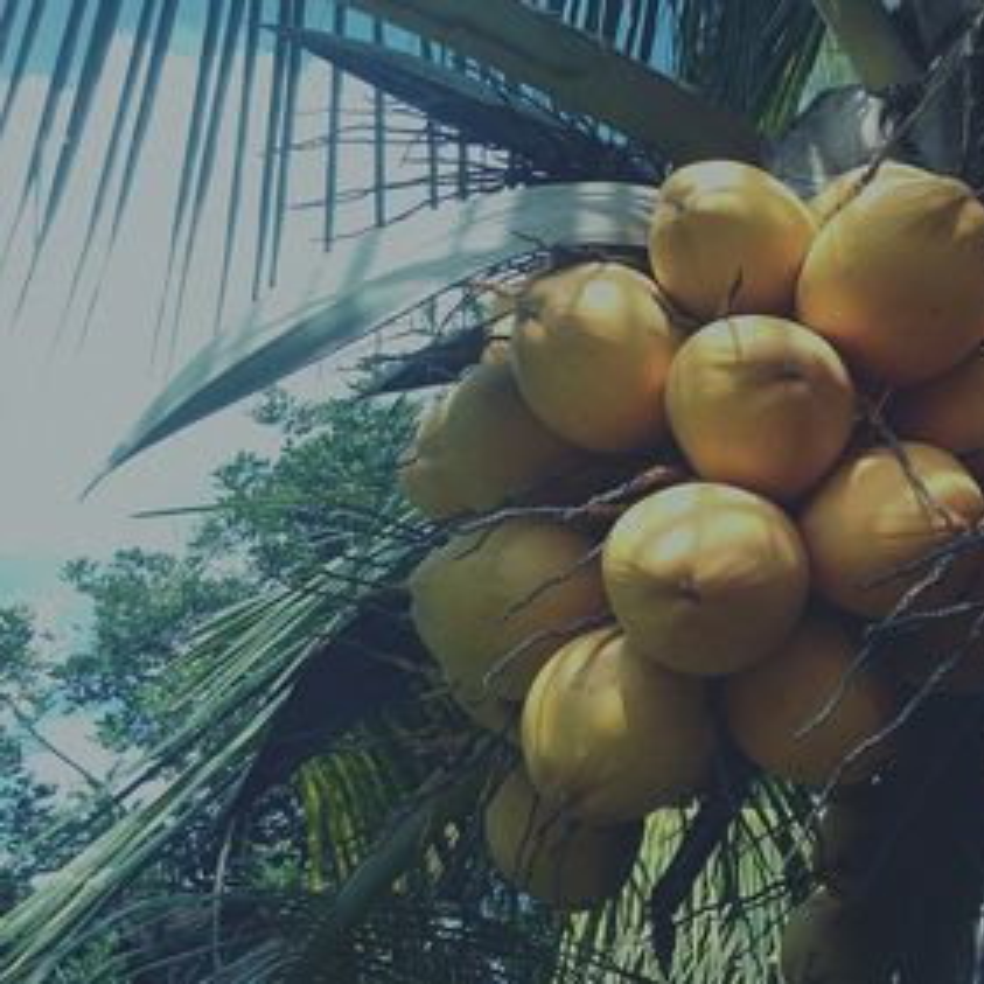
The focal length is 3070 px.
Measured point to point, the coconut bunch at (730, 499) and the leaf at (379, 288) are 0.4 m apart.
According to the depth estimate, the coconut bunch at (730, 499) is 2.7 m from the camera.
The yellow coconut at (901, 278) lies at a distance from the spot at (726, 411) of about 0.2 m.
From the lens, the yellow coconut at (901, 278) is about 2.8 m away.
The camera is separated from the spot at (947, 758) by 2.9 m.
